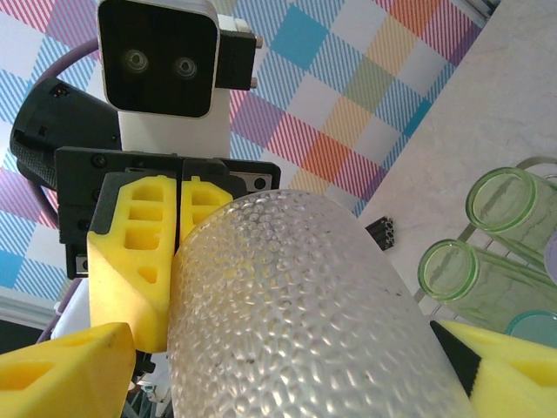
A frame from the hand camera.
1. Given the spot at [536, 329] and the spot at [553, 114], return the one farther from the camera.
The spot at [553, 114].
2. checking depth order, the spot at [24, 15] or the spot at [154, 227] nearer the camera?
The spot at [154, 227].
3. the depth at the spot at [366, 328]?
64mm.
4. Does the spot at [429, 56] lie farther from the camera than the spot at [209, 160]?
Yes.
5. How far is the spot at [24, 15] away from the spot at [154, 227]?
678mm.
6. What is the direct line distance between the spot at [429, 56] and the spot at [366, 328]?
804mm.
